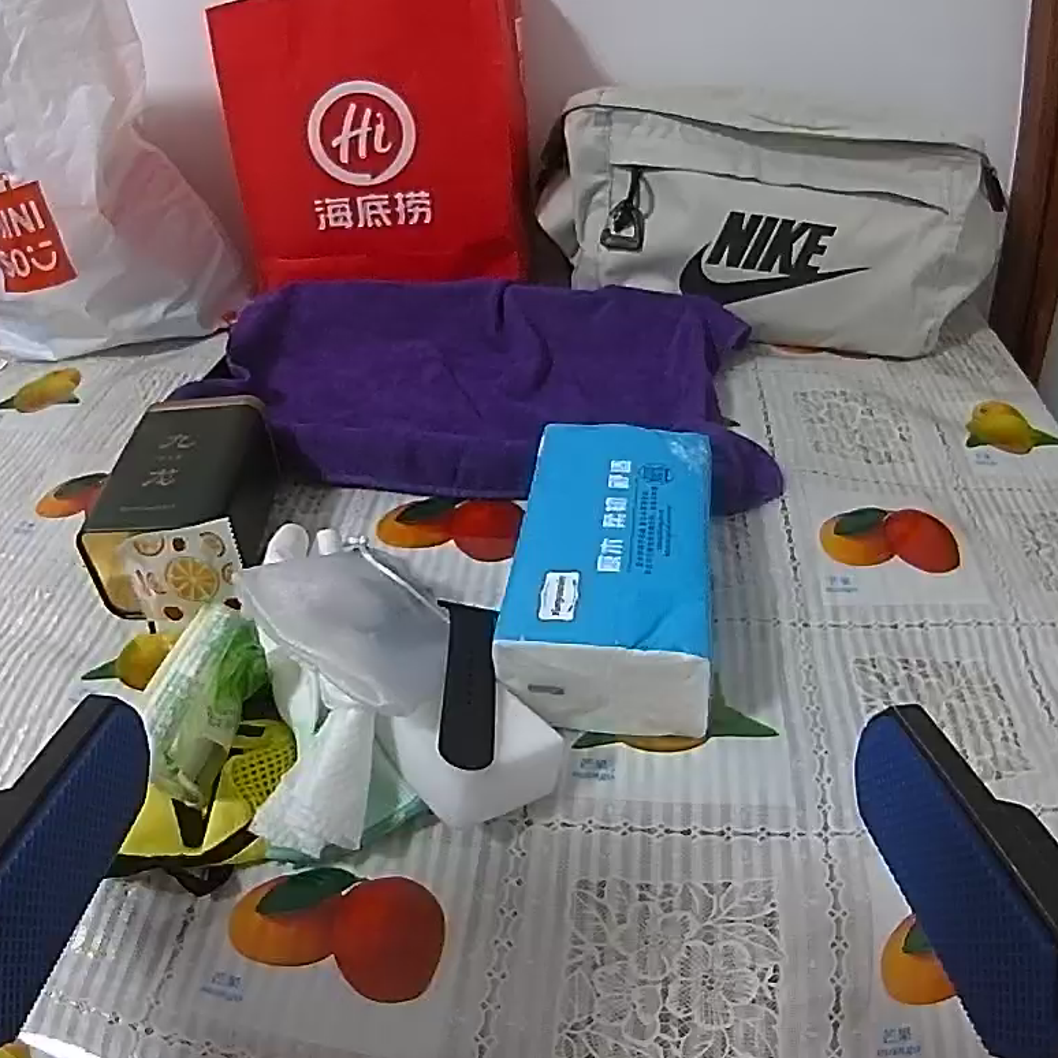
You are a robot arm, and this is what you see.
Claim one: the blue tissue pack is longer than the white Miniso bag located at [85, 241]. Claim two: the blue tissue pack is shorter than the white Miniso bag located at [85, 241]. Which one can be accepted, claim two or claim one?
claim two

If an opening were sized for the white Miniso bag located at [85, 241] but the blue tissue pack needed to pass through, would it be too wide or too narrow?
too wide

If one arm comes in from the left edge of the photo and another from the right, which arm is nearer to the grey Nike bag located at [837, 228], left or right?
right

